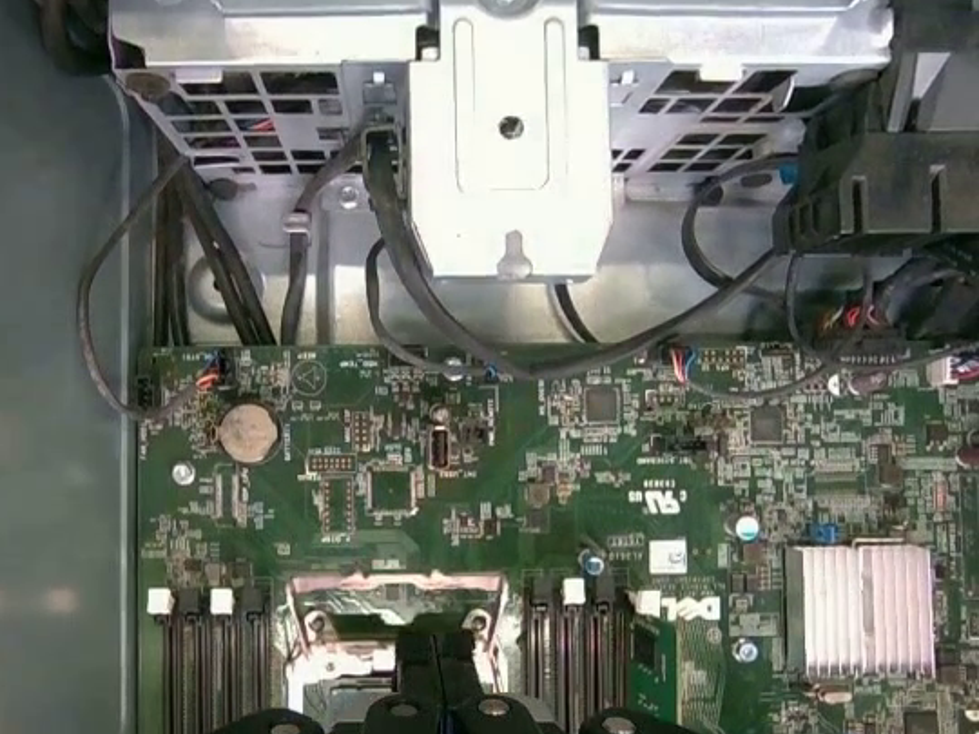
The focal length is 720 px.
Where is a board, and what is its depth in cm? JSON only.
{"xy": [602, 522], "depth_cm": 25.0}
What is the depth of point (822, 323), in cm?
24.9
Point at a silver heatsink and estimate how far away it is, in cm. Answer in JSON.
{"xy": [860, 600], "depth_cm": 23.8}
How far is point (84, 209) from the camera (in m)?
0.22
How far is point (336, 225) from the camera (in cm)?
26.7
